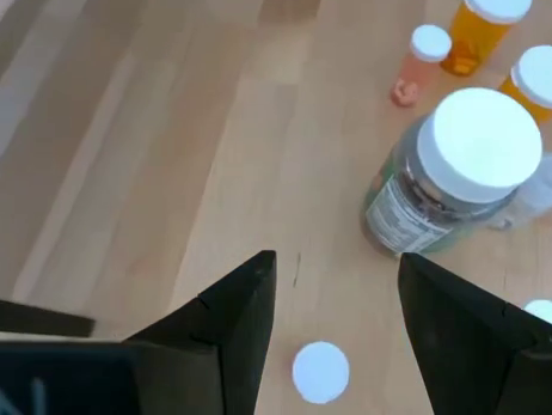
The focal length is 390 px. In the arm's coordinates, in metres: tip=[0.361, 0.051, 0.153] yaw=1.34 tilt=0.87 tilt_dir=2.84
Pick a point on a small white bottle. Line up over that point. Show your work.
Small white bottle: at (549, 188)
Where the gripper would land: (304, 353)
Error right in the image ≈ 0.138 m
Error up in the image ≈ 0.081 m
Image right, in the arm's axes = (cos(yaw), sin(yaw)) = (cos(1.34), sin(1.34)) = (0.229, 0.973)
Image up, in the arm's axes = (-sin(yaw), cos(yaw)) = (-0.973, 0.229)
Move = error right * image right + error up * image up = 0.138 * (0.229, 0.973) + 0.081 * (-0.973, 0.229) = (-0.047, 0.153) m
New position = tip + move = (0.361, 0.051) + (-0.047, 0.153) = (0.314, 0.204) m
Length of the move = sqrt((-0.047)^2 + 0.153^2) = 0.160 m
Lined up before the move (within 0.02 m)? 0.160 >= 0.02, so no
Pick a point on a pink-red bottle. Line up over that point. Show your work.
Pink-red bottle: at (429, 42)
Where the gripper would land: (304, 353)
Error right in the image ≈ 0.076 m
Error up in the image ≈ 0.176 m
Image right, in the arm's axes = (cos(yaw), sin(yaw)) = (cos(1.34), sin(1.34)) = (0.229, 0.973)
Image up, in the arm's axes = (-sin(yaw), cos(yaw)) = (-0.973, 0.229)
Move = error right * image right + error up * image up = 0.076 * (0.229, 0.973) + 0.176 * (-0.973, 0.229) = (-0.154, 0.114) m
New position = tip + move = (0.361, 0.051) + (-0.154, 0.114) = (0.207, 0.165) m
Length of the move = sqrt((-0.154)^2 + 0.114^2) = 0.192 m
Lined up before the move (within 0.02 m)? 0.192 >= 0.02, so no
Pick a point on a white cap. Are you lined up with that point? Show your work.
White cap: at (480, 144)
Where the gripper would land: (304, 353)
Error right in the image ≈ 0.067 m
Error up in the image ≈ 0.065 m
Image right, in the arm's axes = (cos(yaw), sin(yaw)) = (cos(1.34), sin(1.34)) = (0.229, 0.973)
Image up, in the arm's axes = (-sin(yaw), cos(yaw)) = (-0.973, 0.229)
Move = error right * image right + error up * image up = 0.067 * (0.229, 0.973) + 0.065 * (-0.973, 0.229) = (-0.048, 0.080) m
New position = tip + move = (0.361, 0.051) + (-0.048, 0.080) = (0.313, 0.131) m
Length of the move = sqrt((-0.048)^2 + 0.080^2) = 0.093 m
Lined up (within 0.02 m)? 0.093 >= 0.02, so no
